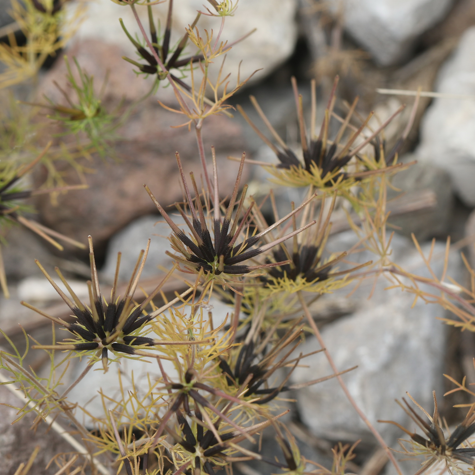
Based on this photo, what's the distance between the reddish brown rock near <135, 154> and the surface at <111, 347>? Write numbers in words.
Ten centimetres

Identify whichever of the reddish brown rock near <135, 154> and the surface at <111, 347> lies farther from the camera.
The reddish brown rock near <135, 154>

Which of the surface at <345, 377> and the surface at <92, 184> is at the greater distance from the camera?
The surface at <92, 184>

